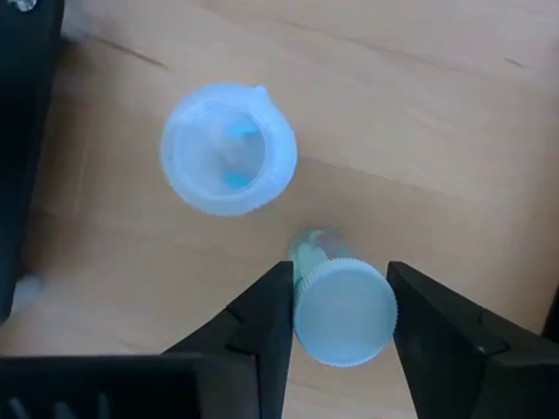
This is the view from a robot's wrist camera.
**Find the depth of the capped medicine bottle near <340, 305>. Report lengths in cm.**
The capped medicine bottle near <340, 305> sits about 9.1 centimeters away.

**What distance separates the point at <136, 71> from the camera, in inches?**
About 5.9 inches.

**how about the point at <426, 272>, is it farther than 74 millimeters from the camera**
Yes.

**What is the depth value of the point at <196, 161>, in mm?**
Somewhere near 89 millimeters.

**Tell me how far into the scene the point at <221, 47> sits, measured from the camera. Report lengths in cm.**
Depth: 14.7 centimeters.

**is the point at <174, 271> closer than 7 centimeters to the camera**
No.

